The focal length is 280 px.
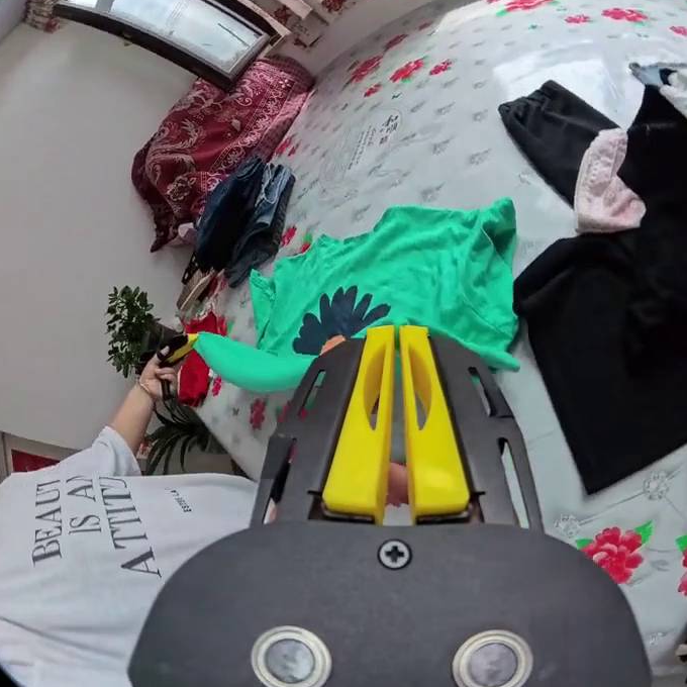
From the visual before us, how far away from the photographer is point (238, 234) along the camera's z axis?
1.012 metres

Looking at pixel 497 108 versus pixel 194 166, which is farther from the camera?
pixel 194 166

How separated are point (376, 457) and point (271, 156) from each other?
6.205 feet

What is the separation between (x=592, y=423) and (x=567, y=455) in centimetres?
5.3

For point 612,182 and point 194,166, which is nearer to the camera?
point 612,182

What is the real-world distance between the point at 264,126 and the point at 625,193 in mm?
1873

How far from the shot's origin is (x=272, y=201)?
93.2 centimetres

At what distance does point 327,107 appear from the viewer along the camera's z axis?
3.879ft

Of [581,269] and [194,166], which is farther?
[194,166]

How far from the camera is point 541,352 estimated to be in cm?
33.0

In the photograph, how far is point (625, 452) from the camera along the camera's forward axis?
21.8cm

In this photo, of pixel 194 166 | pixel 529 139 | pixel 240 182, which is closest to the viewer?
pixel 529 139

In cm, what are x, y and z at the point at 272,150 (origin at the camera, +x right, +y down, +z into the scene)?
(-47.1, -116.1, 148.9)

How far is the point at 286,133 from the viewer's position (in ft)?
4.891

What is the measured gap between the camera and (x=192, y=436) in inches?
76.10

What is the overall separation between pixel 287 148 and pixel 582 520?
6.081ft

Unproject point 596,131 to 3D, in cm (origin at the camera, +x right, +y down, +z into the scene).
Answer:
(43.6, -38.6, 28.5)

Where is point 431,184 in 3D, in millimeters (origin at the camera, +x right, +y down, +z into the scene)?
(188, -356, 556)

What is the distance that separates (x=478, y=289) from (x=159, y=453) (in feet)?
7.429

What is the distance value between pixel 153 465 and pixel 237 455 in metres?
1.464

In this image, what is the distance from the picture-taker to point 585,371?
279 millimetres

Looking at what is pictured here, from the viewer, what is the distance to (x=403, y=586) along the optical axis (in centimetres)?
4.0

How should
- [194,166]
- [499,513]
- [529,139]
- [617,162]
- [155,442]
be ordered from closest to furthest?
1. [499,513]
2. [617,162]
3. [529,139]
4. [194,166]
5. [155,442]
